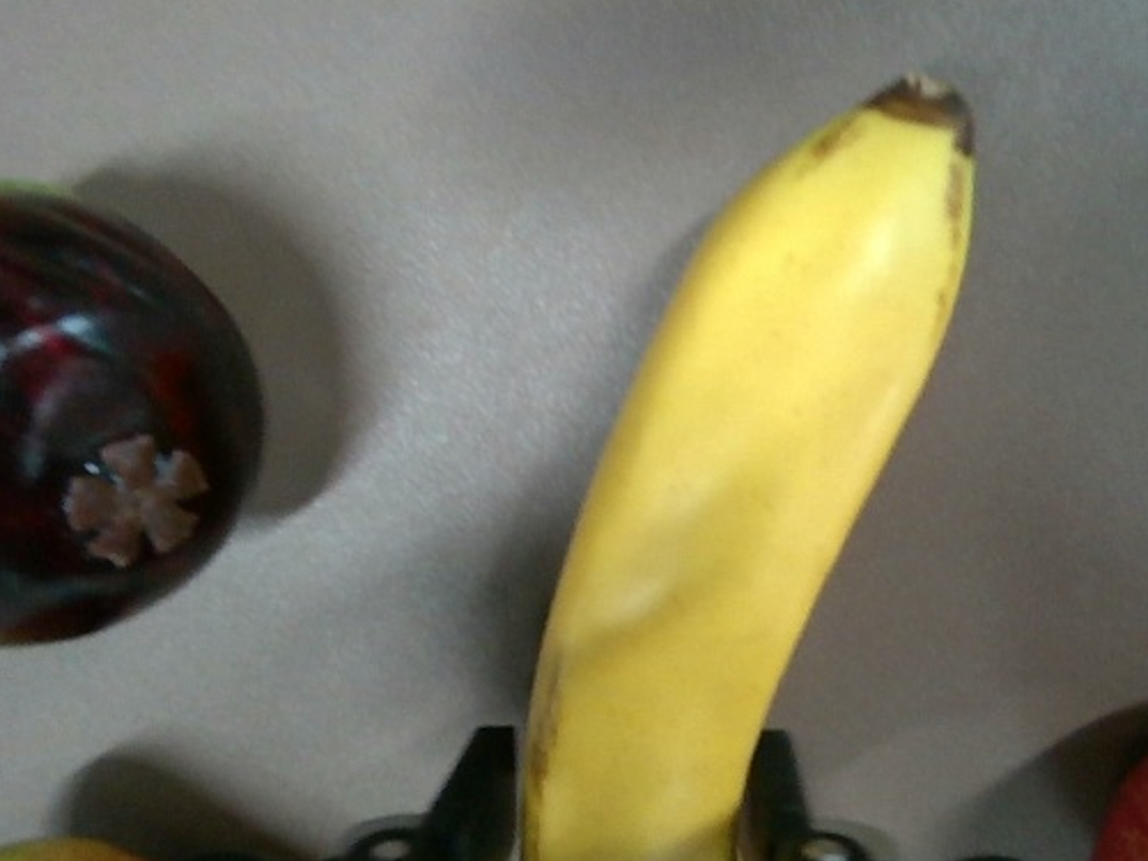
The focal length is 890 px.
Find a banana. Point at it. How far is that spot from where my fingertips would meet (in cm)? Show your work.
Where the fingertips would meet: pixel (628, 807), depth ≈ 16.4 cm
Banana: pixel (793, 352), depth ≈ 11.1 cm
Forward = object depth − fingertip depth = 11.1 − 16.4 = -5.3 cm
Right of the fingertips ≈ 2.4 cm
Down from the fingertips ≈ -7.7 cm
Distance = √(forward² + right² + down²) = √((-5.3)² + 2.4² + (-7.7)²) = 9.7 cm
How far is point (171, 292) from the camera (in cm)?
11.4
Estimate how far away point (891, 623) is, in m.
0.156
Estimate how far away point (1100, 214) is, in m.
0.135
